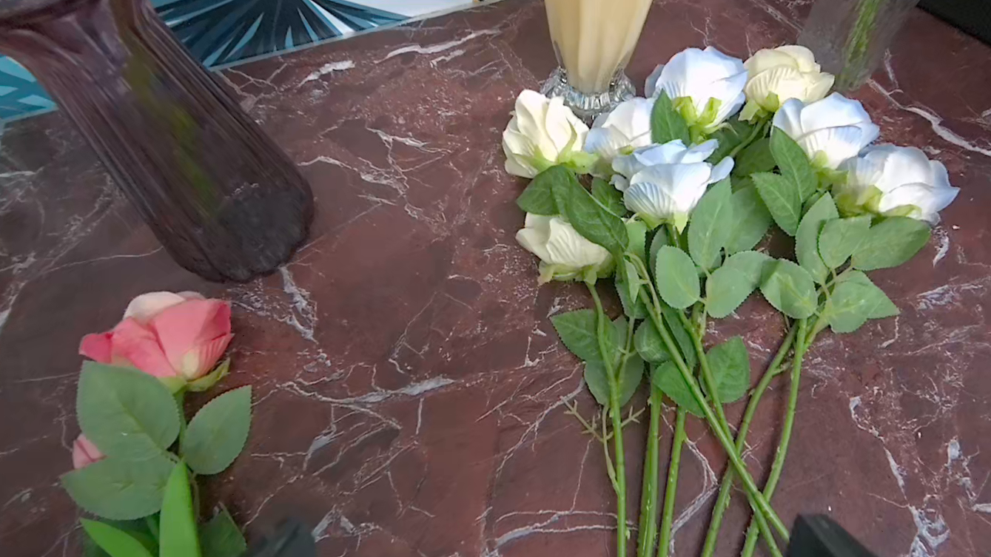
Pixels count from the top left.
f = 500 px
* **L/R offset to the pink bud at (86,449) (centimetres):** 27.0 to the left
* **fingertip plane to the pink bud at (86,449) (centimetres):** 14.7
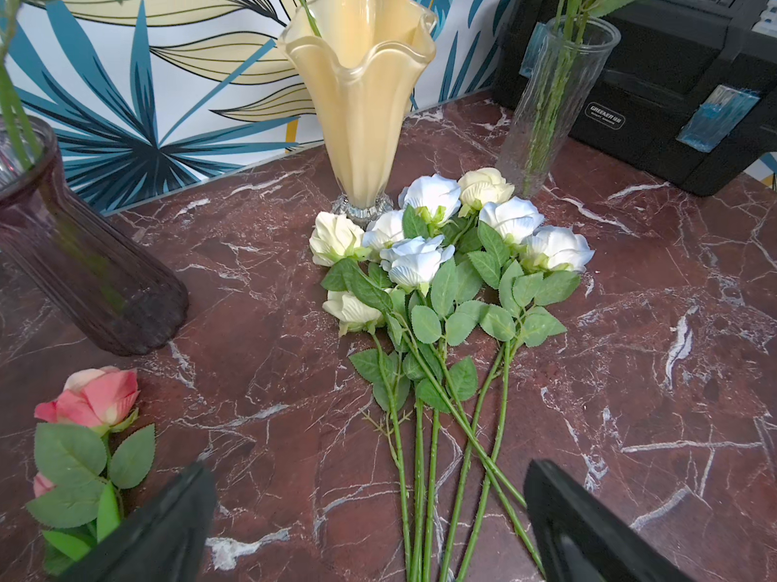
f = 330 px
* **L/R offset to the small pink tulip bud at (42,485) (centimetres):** 28.1 to the left
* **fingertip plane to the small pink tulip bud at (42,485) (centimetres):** 11.7
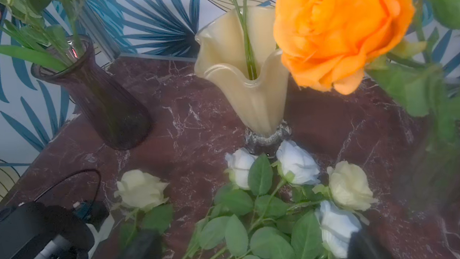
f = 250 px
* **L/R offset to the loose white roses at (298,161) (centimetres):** 6.9 to the right
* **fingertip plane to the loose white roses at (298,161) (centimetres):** 24.6
